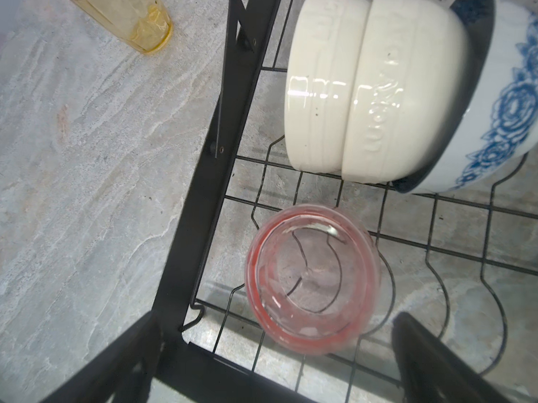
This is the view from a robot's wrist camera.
Input: If the goal is to widen the gap to the blue-patterned bowl seen at [512, 42], should the gripper travel up or down in the image?
Output: down
Input: If the blue-patterned bowl seen at [512, 42] were picked up and set down at the white bowl seen at [330, 26], which way would it have moved across the image: left or right?
Output: left
Input: If the gripper picked up the blue-patterned bowl seen at [512, 42], would it bring it closer to the camera or farther from the camera to place it at the dish rack seen at [491, 270]?
Output: farther
Input: Judging by the photo, is the white bowl seen at [330, 26] more to the left or more to the right than the dish rack seen at [491, 270]?
Output: left
